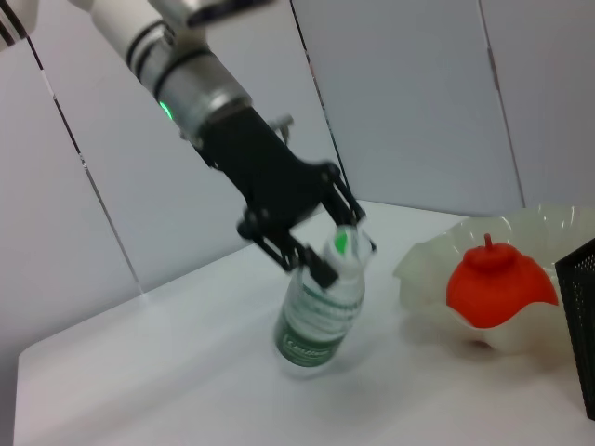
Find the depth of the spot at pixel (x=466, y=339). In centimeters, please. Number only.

47

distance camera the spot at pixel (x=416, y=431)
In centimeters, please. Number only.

40

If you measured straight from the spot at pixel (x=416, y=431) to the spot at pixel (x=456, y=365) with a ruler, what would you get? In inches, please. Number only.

3

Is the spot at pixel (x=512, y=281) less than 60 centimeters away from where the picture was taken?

Yes.

